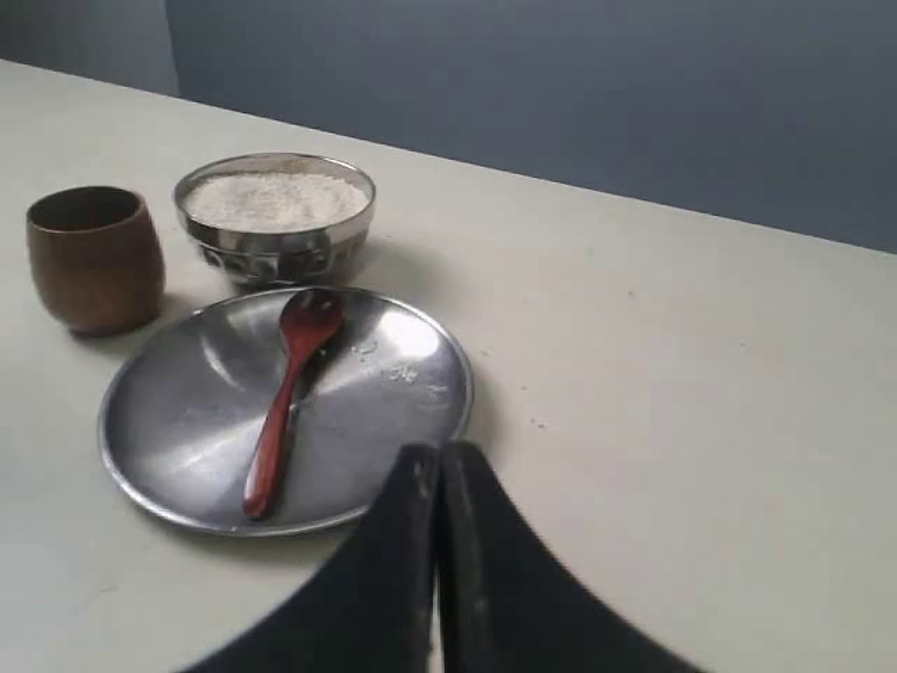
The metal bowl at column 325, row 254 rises 0.061 meters from the table.
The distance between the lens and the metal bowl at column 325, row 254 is 0.464 meters.
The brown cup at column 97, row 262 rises 0.081 meters from the table.
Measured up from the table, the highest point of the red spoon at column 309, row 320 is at 0.021 meters.
